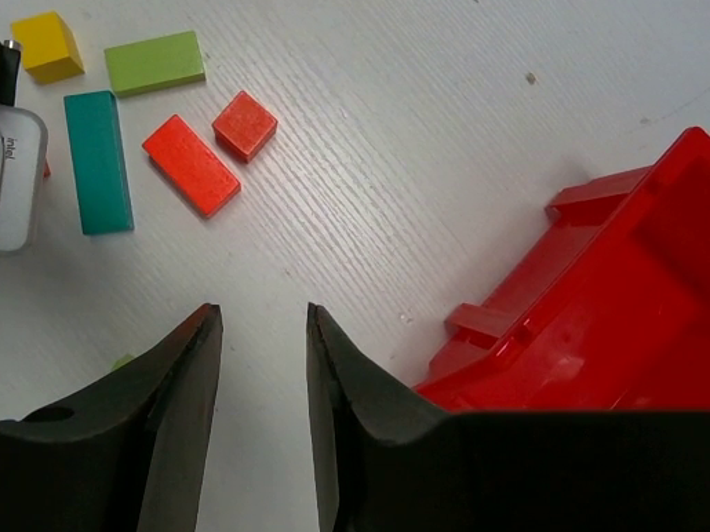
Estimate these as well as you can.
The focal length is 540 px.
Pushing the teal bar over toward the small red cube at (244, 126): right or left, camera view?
Right.
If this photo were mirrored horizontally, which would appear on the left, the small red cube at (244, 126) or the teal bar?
The small red cube.
